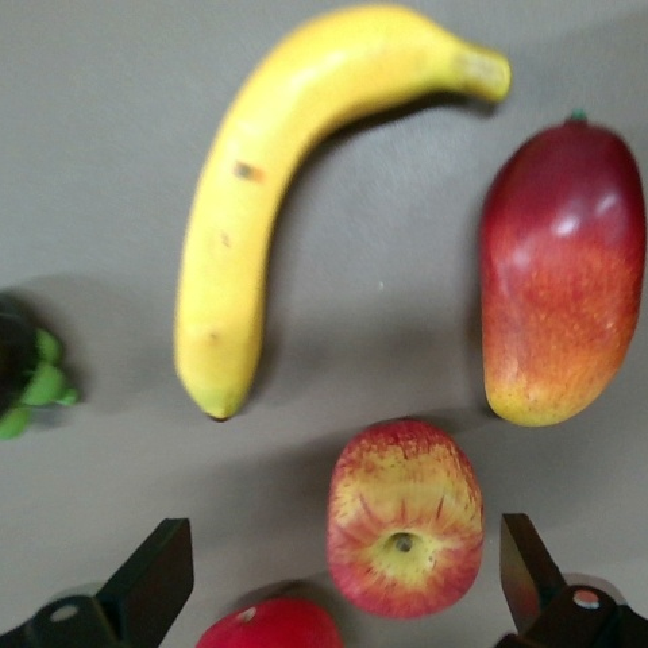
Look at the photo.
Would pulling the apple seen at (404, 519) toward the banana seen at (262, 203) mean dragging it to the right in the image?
No.

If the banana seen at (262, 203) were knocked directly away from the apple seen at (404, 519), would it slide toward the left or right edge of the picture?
Left.

